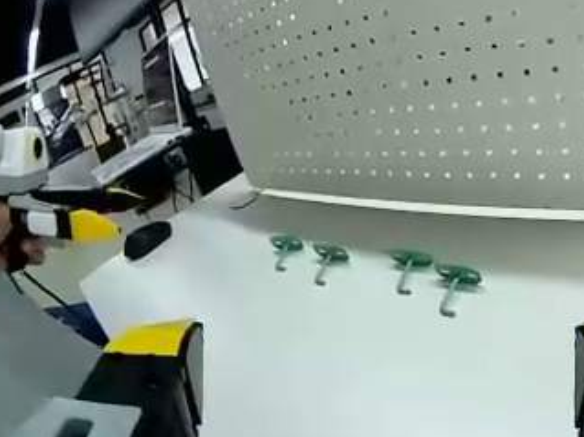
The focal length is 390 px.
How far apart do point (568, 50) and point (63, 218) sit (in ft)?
1.512

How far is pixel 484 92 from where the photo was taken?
0.304 m

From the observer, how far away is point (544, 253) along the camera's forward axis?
290 millimetres

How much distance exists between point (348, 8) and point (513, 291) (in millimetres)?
319

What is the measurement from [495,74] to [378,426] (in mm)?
301

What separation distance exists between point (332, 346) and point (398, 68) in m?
0.273

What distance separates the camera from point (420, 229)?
0.410 metres

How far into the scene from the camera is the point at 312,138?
1.668ft

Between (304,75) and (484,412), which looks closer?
(484,412)

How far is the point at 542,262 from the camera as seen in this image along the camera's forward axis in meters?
0.284

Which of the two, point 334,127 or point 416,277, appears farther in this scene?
point 334,127

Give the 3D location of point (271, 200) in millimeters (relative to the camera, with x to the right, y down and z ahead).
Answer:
(-34, -30, 647)

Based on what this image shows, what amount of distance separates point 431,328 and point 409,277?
0.074 metres

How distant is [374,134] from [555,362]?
31.2 centimetres

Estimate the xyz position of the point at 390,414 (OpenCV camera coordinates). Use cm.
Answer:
(5.8, 13.5, 23.3)

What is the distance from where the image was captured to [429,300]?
313 mm

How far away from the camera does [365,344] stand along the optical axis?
30.0cm

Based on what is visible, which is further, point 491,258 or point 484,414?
point 491,258

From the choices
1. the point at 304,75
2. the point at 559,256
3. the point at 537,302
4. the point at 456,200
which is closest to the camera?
the point at 537,302

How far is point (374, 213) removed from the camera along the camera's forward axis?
483 mm

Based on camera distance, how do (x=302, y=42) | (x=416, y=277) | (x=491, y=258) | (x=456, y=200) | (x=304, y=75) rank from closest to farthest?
(x=491, y=258) → (x=416, y=277) → (x=456, y=200) → (x=302, y=42) → (x=304, y=75)

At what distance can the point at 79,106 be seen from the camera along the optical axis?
14.775 feet

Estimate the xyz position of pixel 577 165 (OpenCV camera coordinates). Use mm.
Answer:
(252, -39, 275)
